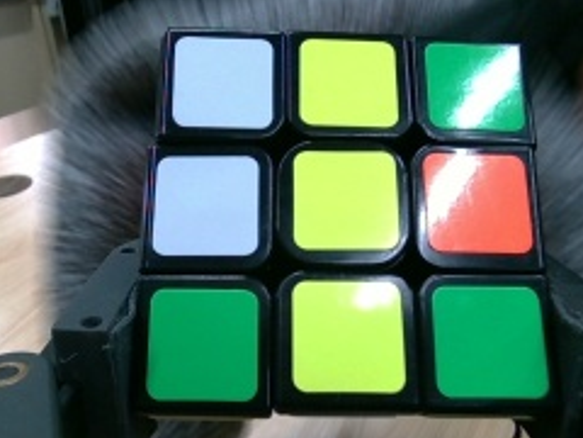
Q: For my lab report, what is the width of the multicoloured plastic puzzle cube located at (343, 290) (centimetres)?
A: 6 cm or so.
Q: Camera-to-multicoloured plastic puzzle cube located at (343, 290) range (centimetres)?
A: 8 cm, roughly.
